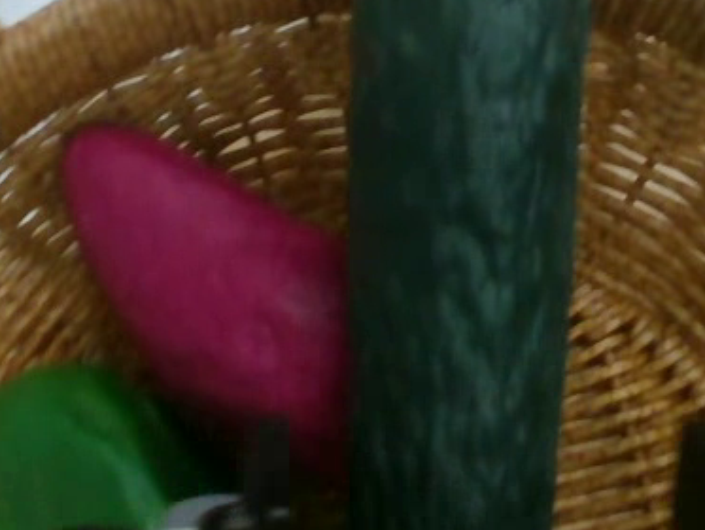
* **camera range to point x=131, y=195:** 22 cm
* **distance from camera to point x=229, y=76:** 25 cm
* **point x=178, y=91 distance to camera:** 25 cm
